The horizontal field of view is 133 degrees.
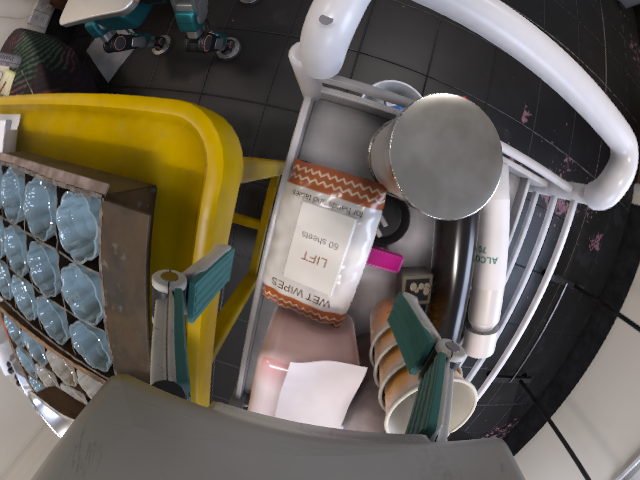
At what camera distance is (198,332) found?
0.676 feet

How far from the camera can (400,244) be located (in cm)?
30.5

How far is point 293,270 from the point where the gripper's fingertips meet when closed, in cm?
9.7

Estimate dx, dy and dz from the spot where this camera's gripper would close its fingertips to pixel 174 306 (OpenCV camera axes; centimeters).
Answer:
(-5.3, -0.8, -7.4)

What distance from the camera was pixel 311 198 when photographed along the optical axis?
0.823 feet

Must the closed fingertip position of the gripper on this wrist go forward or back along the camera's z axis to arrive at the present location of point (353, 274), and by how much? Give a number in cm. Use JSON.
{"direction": "forward", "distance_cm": 9.0}

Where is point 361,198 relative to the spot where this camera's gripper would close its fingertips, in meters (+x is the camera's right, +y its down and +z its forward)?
(0.041, -0.070, 0.071)

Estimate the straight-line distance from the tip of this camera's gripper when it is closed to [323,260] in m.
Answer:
0.09

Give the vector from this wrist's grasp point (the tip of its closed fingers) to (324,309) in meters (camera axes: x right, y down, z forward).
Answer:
(0.008, 0.035, 0.098)

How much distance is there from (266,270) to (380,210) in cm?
13.2

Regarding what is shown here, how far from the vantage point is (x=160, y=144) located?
176mm

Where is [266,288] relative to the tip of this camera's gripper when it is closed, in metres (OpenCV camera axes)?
(-0.054, 0.019, 0.120)

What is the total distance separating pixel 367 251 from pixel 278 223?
91mm

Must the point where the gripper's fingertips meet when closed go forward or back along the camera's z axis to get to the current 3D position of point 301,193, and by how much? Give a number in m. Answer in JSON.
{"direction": "forward", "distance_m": 0.084}

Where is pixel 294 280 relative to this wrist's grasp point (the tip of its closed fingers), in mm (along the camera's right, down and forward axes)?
(-21, 6, 97)

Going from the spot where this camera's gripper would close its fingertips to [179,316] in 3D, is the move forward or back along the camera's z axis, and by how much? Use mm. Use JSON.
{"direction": "back", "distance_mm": 78}

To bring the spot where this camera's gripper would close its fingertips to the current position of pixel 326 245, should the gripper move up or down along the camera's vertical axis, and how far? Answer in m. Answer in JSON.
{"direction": "up", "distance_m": 0.029}

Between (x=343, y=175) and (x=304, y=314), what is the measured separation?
0.15 meters

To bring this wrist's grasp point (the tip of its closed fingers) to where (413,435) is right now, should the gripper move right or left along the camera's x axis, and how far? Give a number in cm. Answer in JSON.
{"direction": "right", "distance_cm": 2.7}

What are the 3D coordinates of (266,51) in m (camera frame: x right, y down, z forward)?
(-0.197, -0.695, 0.838)
